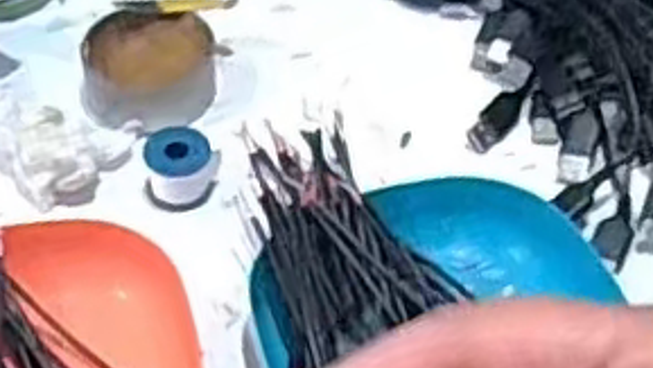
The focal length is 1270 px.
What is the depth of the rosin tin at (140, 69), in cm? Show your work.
Edge pixels: (81, 68), (215, 68)
Physical size ≈ 6.5 cm
Size in pixels = 215 − 81 = 134 px
Depth = focal length × physical size ÷ size in pixels = 1270 × 6.5 ÷ 134 = 61.6 cm
